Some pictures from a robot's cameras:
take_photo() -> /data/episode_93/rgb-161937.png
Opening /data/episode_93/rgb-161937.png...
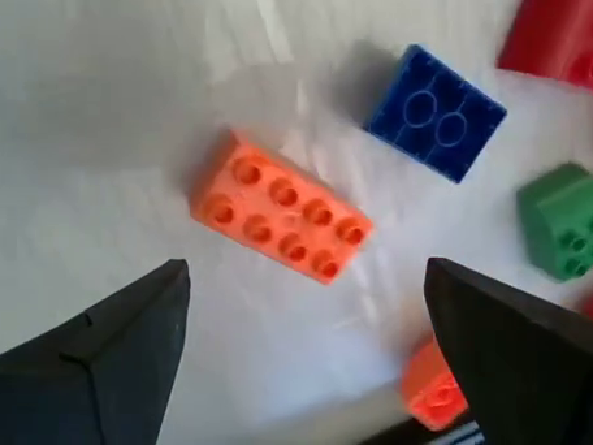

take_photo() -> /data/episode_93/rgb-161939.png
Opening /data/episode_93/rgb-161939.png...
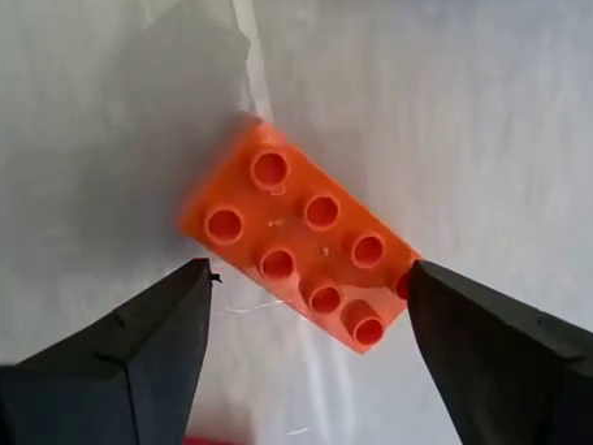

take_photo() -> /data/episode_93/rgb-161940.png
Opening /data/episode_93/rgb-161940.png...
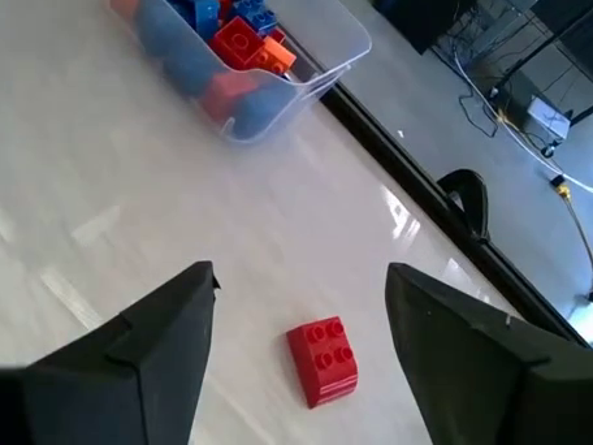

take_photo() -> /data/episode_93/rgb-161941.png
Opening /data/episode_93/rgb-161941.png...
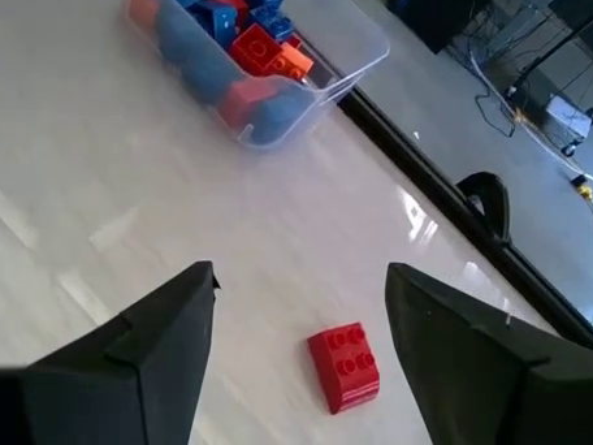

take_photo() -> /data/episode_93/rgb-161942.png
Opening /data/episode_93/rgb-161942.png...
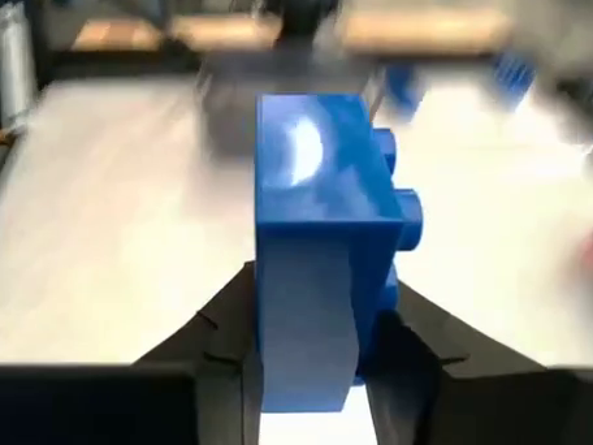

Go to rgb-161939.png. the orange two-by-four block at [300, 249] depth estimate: 9.9cm
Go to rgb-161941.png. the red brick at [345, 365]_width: 3.8cm
